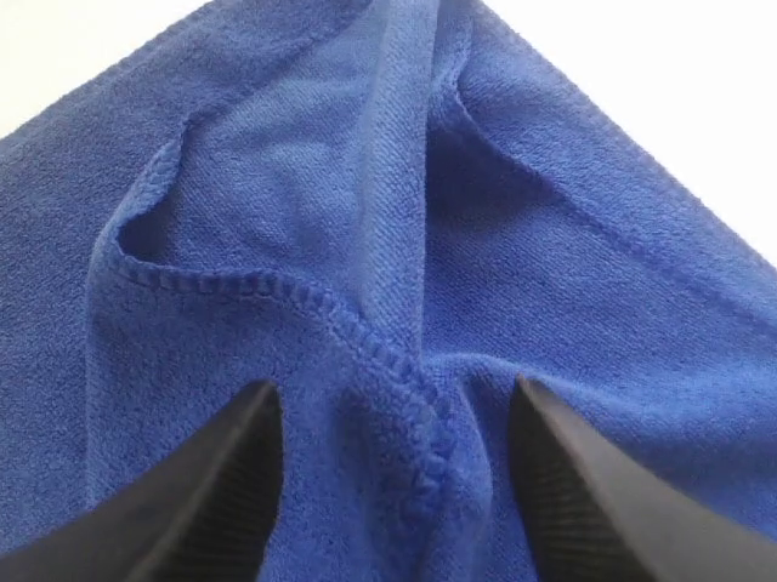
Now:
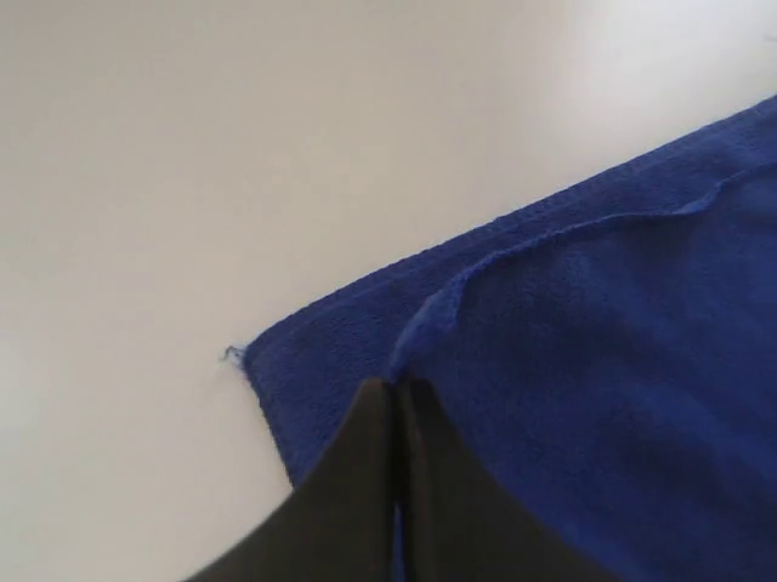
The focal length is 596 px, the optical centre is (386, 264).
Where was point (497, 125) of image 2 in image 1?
out of view
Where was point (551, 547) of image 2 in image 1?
on the gripper
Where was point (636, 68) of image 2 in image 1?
out of view
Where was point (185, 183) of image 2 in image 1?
out of view
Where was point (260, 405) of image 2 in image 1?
out of view
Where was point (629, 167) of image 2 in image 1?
[90, 86]
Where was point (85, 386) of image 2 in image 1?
out of view
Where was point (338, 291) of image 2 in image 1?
out of view
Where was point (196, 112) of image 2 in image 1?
out of view
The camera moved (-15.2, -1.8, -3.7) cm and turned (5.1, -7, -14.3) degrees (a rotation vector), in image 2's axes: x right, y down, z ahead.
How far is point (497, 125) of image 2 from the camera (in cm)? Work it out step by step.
In image 1: out of view, so can't triangulate
Estimated depth ≈ 25.7 cm
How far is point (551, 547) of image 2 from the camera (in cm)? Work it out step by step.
In image 1: it moves with the camera, so can't triangulate
Estimated depth ≈ 6.5 cm
